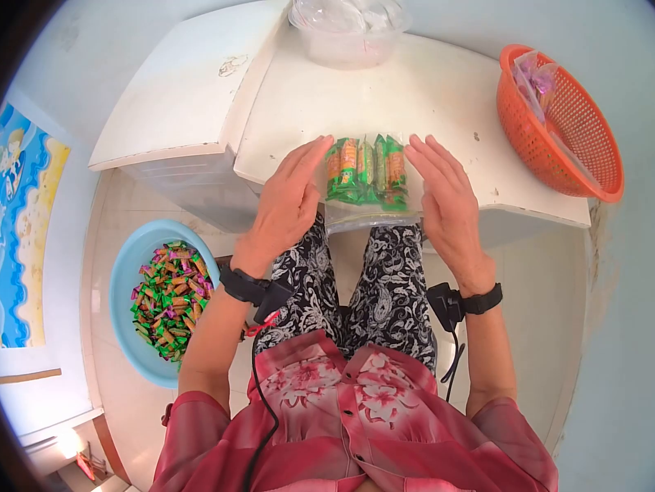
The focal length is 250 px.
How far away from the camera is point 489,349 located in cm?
27.1

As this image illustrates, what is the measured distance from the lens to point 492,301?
0.865ft

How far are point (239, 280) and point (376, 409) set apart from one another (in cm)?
24.1

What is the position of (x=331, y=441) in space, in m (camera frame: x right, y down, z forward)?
(-0.003, 0.198, 0.202)

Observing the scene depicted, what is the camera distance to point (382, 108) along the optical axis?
385 mm

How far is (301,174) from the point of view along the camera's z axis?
0.285m

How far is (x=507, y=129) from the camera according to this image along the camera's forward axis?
336 mm

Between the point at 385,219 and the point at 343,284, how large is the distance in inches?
28.97

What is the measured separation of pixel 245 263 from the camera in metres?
0.307

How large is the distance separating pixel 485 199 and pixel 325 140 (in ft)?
0.894

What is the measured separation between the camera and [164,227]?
1.941 ft

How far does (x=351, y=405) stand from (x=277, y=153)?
371 millimetres

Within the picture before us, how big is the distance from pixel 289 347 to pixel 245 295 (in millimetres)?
185

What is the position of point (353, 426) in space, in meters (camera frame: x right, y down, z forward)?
(0.022, 0.199, 0.227)

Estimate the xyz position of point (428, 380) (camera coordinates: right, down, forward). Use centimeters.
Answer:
(19.4, 26.7, 41.8)

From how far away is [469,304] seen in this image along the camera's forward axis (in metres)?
0.281

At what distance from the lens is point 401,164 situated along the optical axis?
1.052ft
